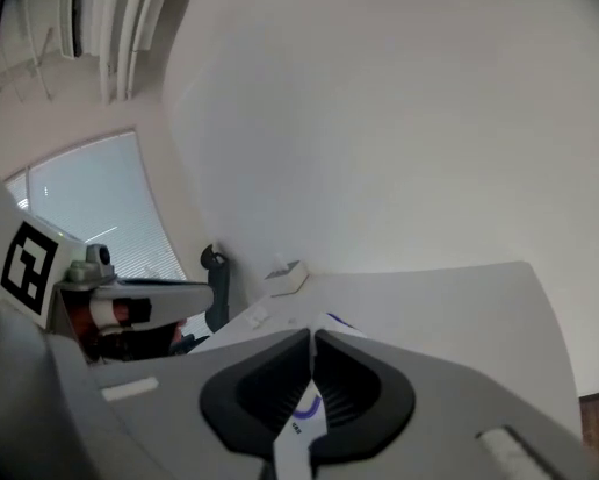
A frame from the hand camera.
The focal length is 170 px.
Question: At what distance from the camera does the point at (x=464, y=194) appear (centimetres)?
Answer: Close to 24.8cm.

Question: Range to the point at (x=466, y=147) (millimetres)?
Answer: Around 215mm.

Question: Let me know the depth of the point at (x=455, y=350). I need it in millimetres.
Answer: Around 160mm.

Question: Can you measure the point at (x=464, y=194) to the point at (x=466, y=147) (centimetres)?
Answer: About 9.0cm, straight-line.

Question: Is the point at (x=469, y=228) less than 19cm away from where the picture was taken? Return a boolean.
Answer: False

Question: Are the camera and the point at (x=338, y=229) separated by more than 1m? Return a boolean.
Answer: False

